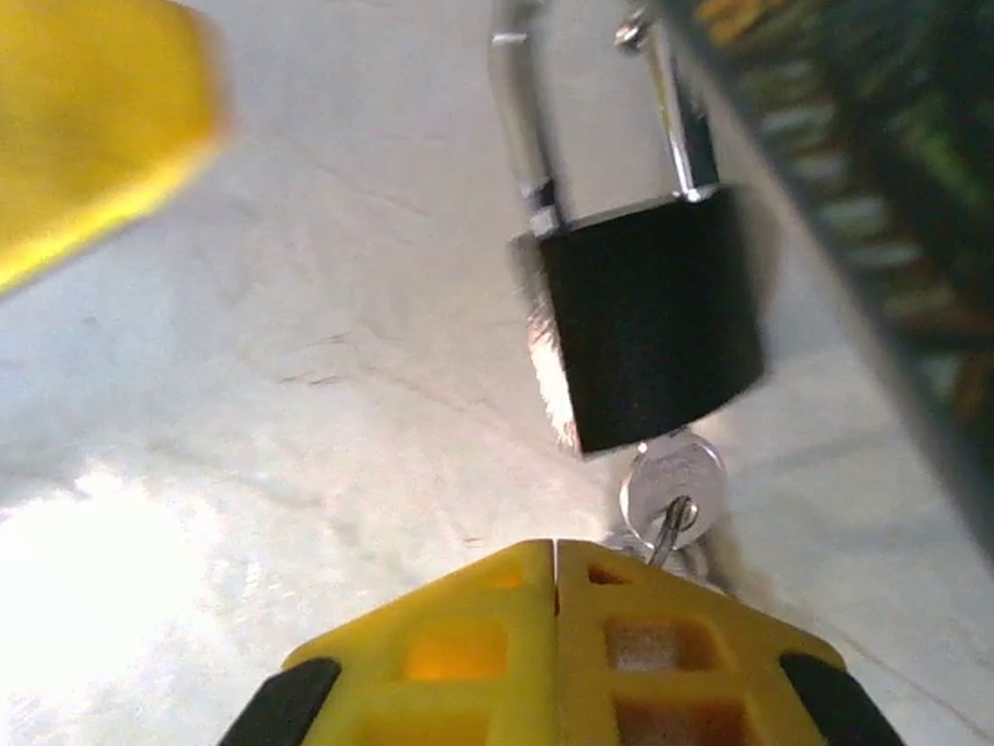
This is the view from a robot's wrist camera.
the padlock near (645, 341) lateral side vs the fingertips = Right.
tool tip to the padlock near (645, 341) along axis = 0.012 metres.
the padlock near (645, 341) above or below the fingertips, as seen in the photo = Above.
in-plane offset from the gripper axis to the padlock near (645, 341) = Right: 0.011 metres / up: 0.029 metres.
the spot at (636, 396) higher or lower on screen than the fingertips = Higher.
